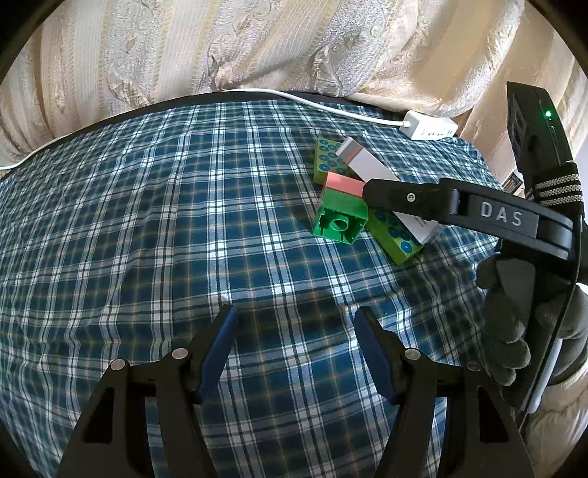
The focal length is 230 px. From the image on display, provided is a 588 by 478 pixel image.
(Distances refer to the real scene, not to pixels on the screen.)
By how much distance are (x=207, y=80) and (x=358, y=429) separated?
43.8 centimetres

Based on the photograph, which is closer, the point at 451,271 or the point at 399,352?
the point at 399,352

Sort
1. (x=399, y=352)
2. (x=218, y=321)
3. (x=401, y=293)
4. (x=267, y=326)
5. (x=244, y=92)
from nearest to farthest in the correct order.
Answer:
(x=399, y=352), (x=218, y=321), (x=267, y=326), (x=401, y=293), (x=244, y=92)

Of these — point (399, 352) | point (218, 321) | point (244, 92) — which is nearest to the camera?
point (399, 352)

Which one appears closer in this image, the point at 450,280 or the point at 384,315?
the point at 384,315

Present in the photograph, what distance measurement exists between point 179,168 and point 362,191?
164mm

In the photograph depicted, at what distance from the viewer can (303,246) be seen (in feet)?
0.52

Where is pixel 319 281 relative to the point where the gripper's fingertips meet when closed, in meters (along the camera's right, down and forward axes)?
(0.017, -0.014, 0.015)

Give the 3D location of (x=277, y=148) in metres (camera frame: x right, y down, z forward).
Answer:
(-0.018, -0.105, 0.220)

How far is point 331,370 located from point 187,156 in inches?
8.74

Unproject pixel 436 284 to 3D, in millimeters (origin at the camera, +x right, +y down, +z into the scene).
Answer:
(115, 29, 157)

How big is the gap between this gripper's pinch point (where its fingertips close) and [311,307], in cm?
1.1

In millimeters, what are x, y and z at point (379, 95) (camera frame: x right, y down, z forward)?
(145, -262, 302)

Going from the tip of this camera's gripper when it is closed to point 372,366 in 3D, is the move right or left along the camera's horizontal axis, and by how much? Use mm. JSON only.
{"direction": "right", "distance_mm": 35}

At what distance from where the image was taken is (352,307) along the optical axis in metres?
0.14

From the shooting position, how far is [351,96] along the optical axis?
1.018 feet

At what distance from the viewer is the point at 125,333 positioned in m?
0.10

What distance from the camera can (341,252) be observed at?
16.1cm

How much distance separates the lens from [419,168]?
0.828 ft

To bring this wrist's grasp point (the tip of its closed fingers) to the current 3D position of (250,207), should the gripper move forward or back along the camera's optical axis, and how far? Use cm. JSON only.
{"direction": "forward", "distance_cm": 4.0}

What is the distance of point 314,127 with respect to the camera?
0.26 metres

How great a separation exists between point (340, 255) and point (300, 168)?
3.83 inches

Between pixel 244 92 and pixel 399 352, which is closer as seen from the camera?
pixel 399 352

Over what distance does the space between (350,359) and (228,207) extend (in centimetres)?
13.7

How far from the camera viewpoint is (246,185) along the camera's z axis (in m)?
0.18

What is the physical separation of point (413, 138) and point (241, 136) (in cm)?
27.3

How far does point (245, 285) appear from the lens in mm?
136
